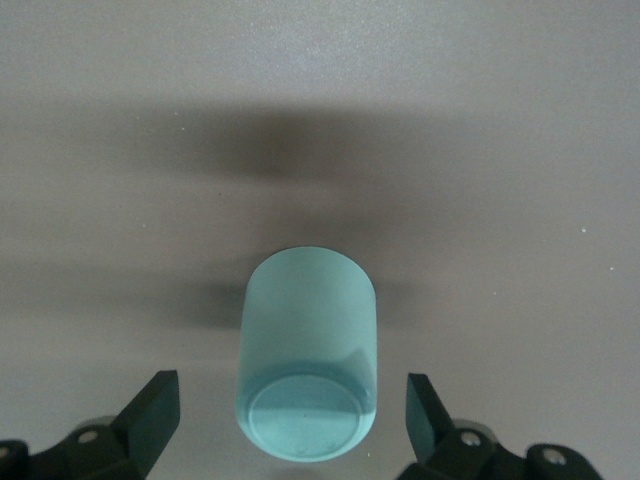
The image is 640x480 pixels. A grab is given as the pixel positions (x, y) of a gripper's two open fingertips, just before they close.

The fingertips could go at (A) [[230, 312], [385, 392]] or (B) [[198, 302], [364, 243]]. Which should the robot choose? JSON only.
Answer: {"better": "A", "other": "misses"}

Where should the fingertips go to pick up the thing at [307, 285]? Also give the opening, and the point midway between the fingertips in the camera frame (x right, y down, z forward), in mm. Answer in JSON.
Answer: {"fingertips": [[217, 348], [394, 357]], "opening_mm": 80, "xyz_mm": [-7, 50, 173]}

